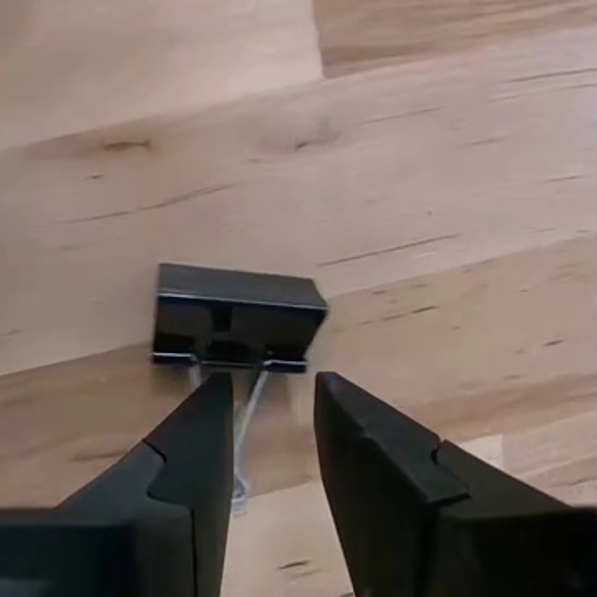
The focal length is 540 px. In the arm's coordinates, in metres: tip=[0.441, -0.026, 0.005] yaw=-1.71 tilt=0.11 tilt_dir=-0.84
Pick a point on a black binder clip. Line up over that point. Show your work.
Black binder clip: pixel (237, 315)
Spot straight below the gripper: (279, 381)
Error right in the image: about -0.008 m
Error up in the image: about 0.016 m
Image right, in the arm's axes = (cos(yaw), sin(yaw)) = (cos(-1.71), sin(-1.71)) = (-0.139, -0.990)
Image up, in the arm's axes = (-sin(yaw), cos(yaw)) = (0.990, -0.139)
Move = error right * image right + error up * image up = -0.008 * (-0.139, -0.990) + 0.016 * (0.990, -0.139) = (0.017, 0.006) m
New position = tip + move = (0.441, -0.026) + (0.017, 0.006) = (0.458, -0.020) m
Distance to move = sqrt(0.017^2 + 0.006^2) = 0.018 m
Lined up already (within 0.02 m)? 0.018 < 0.02, so yes
